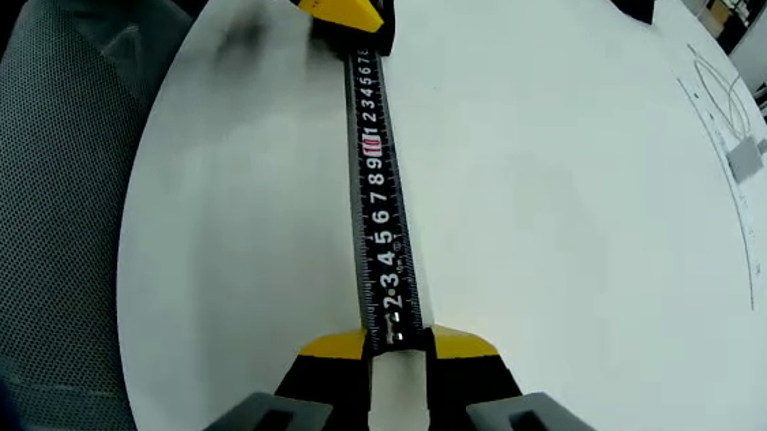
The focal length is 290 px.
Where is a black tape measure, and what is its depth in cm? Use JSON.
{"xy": [383, 250], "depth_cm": 12.5}
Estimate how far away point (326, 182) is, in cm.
15.4
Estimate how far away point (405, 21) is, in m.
0.210
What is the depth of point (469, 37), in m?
0.201
